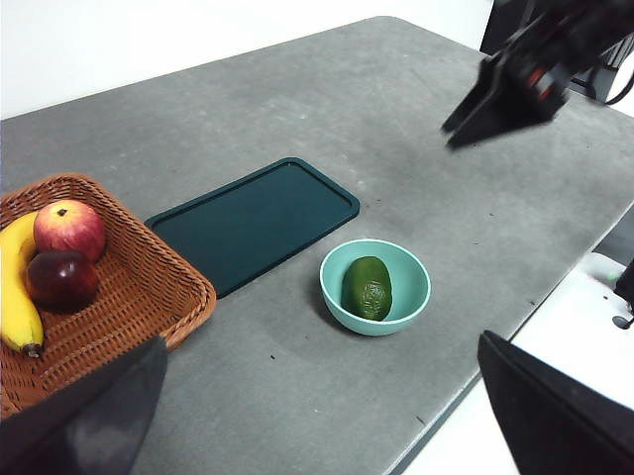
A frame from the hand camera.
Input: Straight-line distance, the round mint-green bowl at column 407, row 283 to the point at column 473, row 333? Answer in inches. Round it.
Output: Approximately 4 inches
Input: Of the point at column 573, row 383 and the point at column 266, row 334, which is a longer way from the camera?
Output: The point at column 266, row 334
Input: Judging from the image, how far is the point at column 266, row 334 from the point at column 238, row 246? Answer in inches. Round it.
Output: Approximately 5 inches
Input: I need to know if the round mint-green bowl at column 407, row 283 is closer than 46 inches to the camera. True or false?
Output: True
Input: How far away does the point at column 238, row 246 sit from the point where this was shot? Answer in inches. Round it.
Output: Approximately 23 inches
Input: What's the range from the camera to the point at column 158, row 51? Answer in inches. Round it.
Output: Approximately 34 inches
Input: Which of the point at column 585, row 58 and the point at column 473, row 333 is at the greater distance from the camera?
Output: The point at column 473, row 333
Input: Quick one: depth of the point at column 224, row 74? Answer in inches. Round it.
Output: Approximately 36 inches
